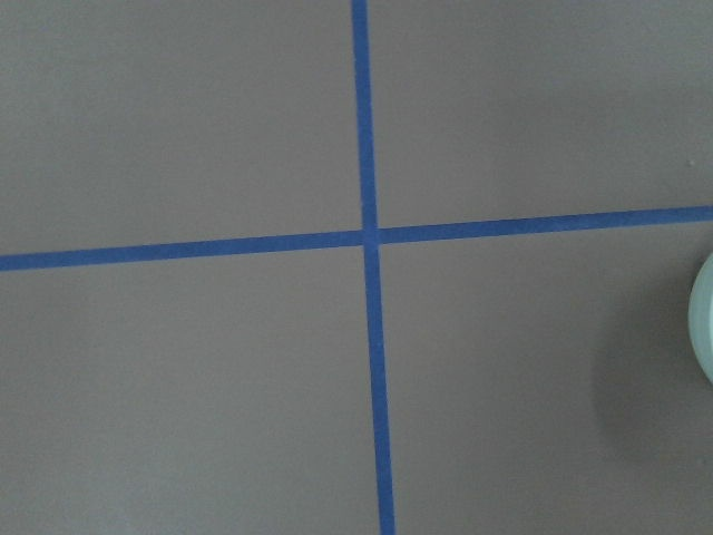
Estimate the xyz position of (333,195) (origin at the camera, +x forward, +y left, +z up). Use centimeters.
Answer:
(32.1, 1.4, 4.6)

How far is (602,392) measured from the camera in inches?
12.68

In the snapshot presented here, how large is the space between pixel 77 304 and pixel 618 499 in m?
0.358

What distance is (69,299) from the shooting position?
12.63 inches

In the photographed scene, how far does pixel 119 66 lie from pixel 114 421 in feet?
0.724

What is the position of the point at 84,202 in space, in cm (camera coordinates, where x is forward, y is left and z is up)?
(32.1, 16.9, 4.2)

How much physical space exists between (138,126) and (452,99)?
19.5 centimetres

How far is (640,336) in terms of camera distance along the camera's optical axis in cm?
32.2

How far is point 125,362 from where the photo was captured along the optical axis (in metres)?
0.321

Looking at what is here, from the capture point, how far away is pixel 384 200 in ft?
1.054

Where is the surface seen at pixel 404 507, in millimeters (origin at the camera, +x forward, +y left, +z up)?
(322, -30, -147)

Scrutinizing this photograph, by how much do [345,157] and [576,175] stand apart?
0.143 meters

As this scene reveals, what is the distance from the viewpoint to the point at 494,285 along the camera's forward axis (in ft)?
1.055

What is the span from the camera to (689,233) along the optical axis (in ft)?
1.055

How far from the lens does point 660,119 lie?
322 millimetres

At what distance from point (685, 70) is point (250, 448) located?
0.359 metres

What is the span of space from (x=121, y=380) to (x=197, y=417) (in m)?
0.052

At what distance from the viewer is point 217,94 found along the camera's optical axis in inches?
12.62
